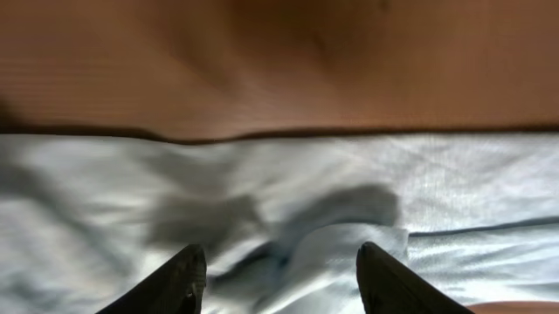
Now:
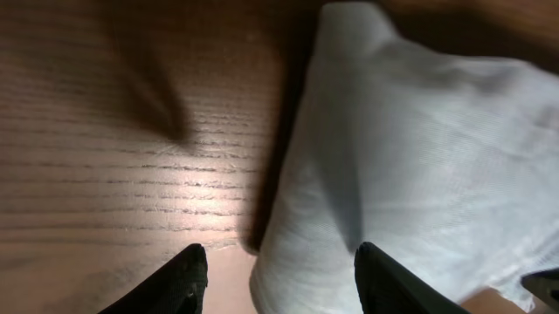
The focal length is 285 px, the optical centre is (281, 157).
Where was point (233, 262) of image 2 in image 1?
hidden
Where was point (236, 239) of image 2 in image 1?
hidden
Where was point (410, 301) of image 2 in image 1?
on the gripper
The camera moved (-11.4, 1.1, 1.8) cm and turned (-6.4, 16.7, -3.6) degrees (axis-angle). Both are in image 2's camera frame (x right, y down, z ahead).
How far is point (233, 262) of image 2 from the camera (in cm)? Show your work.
In image 1: hidden, so can't triangulate
Depth by eye ≈ 15.7 cm
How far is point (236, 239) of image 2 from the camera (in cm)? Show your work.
In image 1: hidden, so can't triangulate
Depth by eye ≈ 15.0 cm
